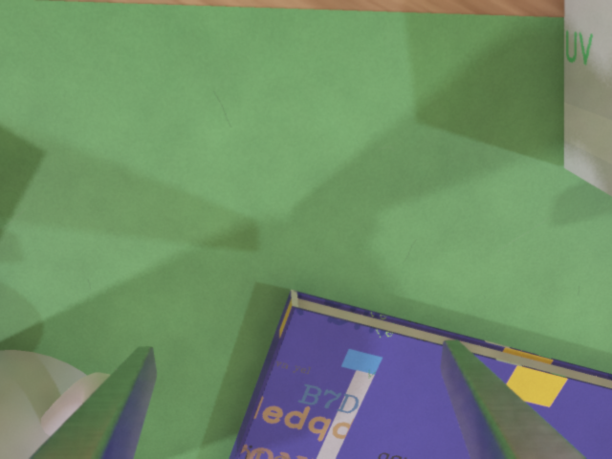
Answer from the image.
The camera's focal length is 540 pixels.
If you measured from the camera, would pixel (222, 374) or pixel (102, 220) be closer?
Pixel (102, 220).
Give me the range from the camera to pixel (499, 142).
0.158 m.
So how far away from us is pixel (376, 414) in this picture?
0.182 m.
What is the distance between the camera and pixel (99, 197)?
0.157 m.
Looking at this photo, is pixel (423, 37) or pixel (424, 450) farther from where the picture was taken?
Pixel (424, 450).
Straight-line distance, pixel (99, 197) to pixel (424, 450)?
0.137 m.
